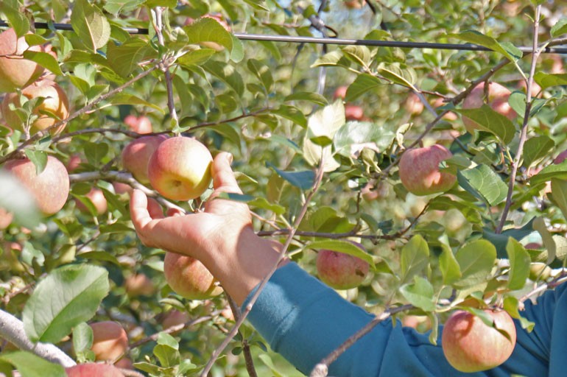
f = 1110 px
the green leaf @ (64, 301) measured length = 0.08 m
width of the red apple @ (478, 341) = 0.08 m
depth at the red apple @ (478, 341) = 1.13 m
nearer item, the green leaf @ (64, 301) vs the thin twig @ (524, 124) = the green leaf
